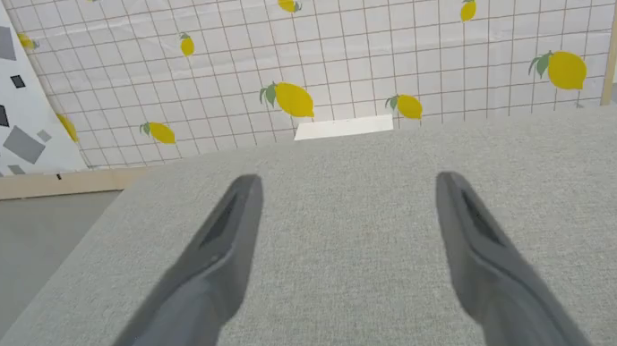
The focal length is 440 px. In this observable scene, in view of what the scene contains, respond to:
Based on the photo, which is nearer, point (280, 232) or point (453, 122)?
point (280, 232)

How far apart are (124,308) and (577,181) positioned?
357 millimetres

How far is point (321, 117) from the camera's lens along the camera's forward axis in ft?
3.38

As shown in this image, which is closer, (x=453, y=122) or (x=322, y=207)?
(x=322, y=207)

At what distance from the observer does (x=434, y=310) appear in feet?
0.85

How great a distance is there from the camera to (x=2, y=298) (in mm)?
957

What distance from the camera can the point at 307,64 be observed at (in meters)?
0.96

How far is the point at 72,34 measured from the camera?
0.98 meters

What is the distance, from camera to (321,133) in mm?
998

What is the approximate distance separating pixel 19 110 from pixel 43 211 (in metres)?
0.29

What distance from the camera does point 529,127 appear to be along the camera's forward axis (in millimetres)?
423

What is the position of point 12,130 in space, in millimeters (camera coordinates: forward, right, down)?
(1154, -768, -111)

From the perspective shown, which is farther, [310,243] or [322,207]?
[322,207]

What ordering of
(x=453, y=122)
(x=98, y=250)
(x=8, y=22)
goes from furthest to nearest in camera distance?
(x=8, y=22) > (x=453, y=122) > (x=98, y=250)

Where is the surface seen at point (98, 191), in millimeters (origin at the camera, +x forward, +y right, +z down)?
(1245, -587, 51)

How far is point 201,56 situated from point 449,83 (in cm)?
55.6

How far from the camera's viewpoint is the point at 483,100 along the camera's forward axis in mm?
961

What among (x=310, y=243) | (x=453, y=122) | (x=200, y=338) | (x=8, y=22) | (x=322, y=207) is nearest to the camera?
(x=200, y=338)

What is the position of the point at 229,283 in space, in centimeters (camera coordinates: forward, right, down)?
(8.5, -1.5, 2.1)

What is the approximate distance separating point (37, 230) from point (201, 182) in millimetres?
926

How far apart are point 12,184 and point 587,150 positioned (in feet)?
4.62

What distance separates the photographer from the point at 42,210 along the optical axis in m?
1.23

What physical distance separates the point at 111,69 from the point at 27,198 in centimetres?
55.5
